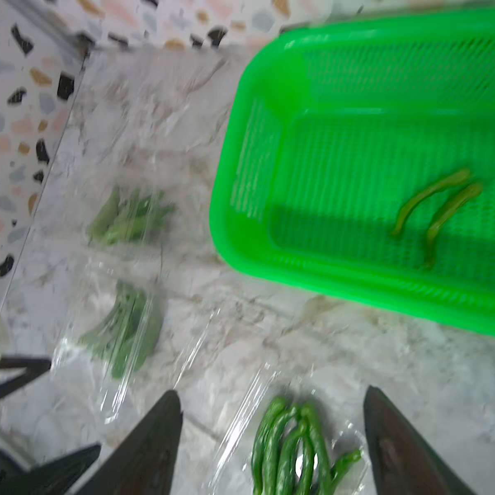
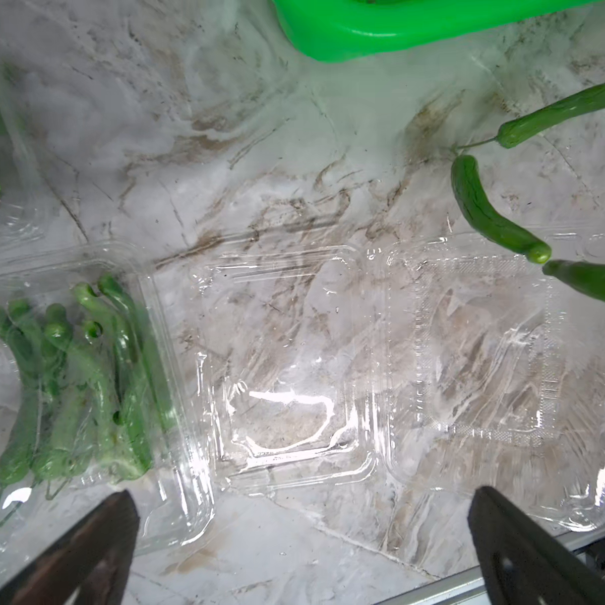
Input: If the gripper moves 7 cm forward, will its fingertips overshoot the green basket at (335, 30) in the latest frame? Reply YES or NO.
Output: NO
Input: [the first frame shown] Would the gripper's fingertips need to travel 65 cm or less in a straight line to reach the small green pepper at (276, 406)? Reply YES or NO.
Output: YES
